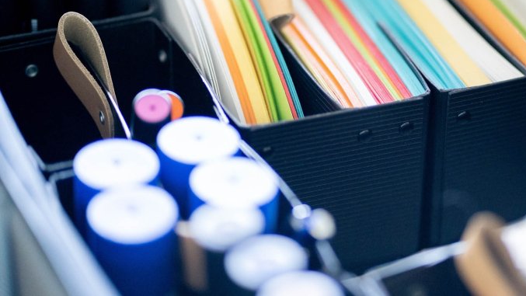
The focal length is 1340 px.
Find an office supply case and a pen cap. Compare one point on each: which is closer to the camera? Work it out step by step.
Office supply case: pixel (516, 144), depth ~ 67.3 cm
Pen cap: pixel (191, 151), depth ~ 54.3 cm
Comparison: 54.3 < 67.3
Closer to the camera: pen cap
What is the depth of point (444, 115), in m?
0.645
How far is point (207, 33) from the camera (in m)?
0.658
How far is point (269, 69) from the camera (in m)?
0.656
